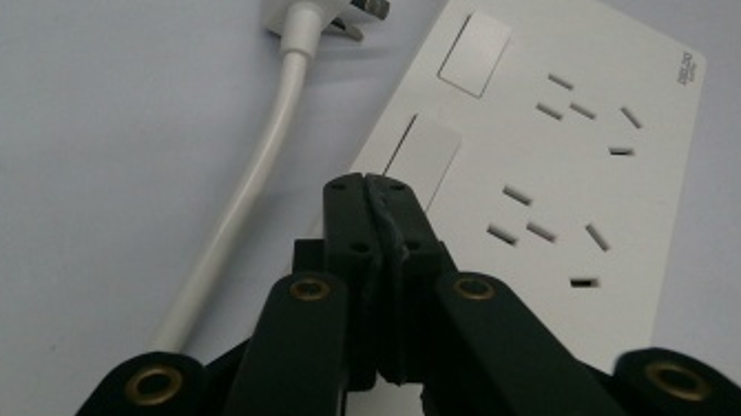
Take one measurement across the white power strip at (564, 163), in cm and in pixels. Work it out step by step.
True span ≈ 8.3 cm
Opposite edges: (405, 73), (670, 224)
Span in pixels = √((670 − 405)² + (224 − 73)²) = 305 px
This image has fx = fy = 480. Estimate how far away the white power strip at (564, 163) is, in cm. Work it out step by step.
Depth = focal length × true span ÷ span in pixels = 480 × 8.3 ÷ 305 = 13.1 cm
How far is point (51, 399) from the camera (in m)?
0.113
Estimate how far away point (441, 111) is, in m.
0.131
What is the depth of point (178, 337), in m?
0.112
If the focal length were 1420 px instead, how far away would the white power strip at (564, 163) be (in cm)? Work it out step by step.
Depth = focal length × true span ÷ span in pixels = 1420 × 8.3 ÷ 305 = 38.6 cm
